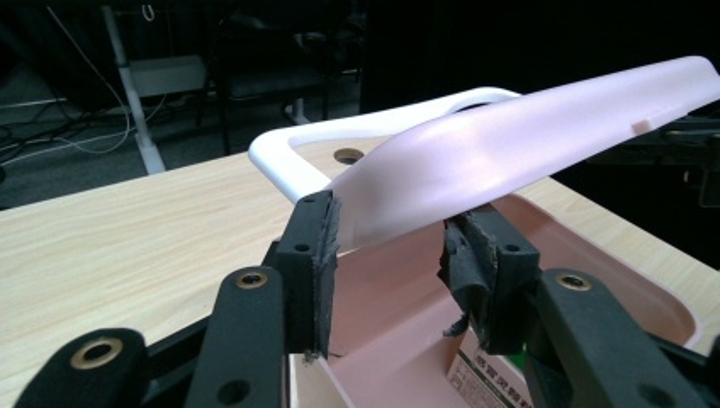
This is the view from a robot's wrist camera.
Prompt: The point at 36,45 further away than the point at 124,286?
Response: yes

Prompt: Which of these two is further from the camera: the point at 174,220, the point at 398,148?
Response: the point at 174,220

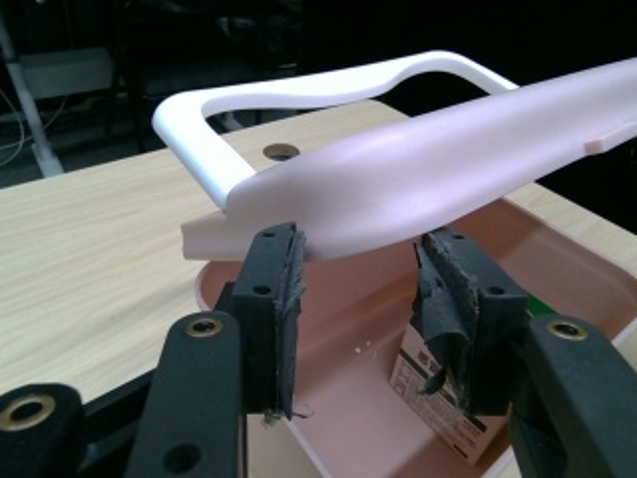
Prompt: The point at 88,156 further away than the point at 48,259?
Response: yes

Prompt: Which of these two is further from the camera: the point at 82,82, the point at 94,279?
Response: the point at 82,82

